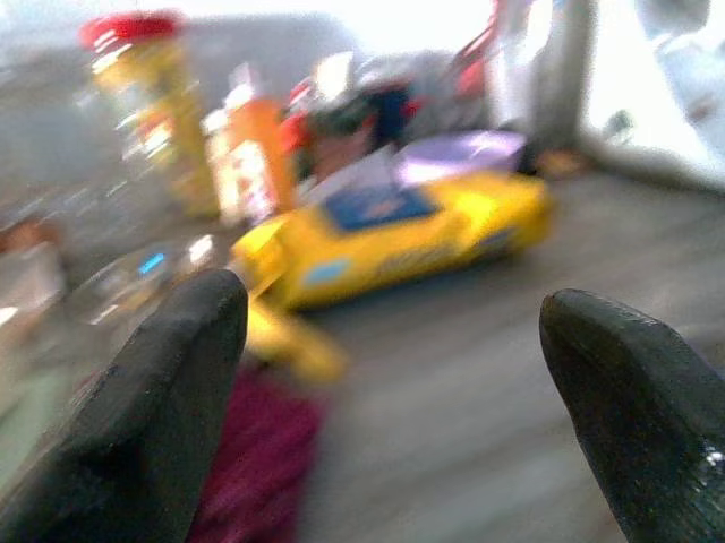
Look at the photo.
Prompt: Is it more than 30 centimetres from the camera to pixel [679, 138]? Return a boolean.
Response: True

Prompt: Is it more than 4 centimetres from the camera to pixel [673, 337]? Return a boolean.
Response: True

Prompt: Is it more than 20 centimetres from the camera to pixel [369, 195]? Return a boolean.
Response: True

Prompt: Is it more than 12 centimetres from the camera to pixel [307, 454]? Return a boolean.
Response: True

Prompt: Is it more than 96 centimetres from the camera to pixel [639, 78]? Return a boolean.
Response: False

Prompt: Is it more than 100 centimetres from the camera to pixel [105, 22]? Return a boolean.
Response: False

